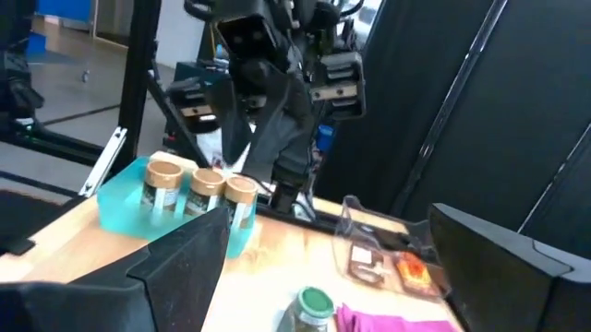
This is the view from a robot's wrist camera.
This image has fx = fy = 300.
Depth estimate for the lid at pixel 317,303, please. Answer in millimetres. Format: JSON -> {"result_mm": 328}
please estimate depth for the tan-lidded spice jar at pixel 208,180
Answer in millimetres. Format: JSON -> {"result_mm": 510}
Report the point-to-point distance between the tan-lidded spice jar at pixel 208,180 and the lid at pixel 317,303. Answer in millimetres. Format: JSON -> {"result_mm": 282}
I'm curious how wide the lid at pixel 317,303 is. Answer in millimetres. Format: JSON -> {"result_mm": 41}
